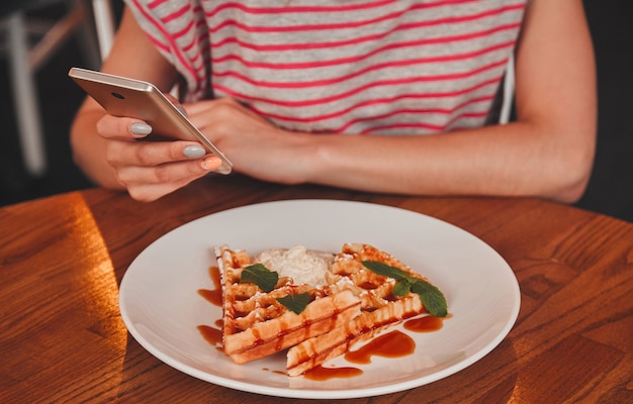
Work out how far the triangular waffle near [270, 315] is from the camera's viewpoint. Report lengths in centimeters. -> 79.4 cm
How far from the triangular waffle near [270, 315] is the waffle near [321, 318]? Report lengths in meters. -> 0.043 m
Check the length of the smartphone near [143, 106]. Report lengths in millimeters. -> 134 mm
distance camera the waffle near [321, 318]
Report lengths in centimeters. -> 76.9 cm
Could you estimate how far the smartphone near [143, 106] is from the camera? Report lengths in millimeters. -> 821 mm
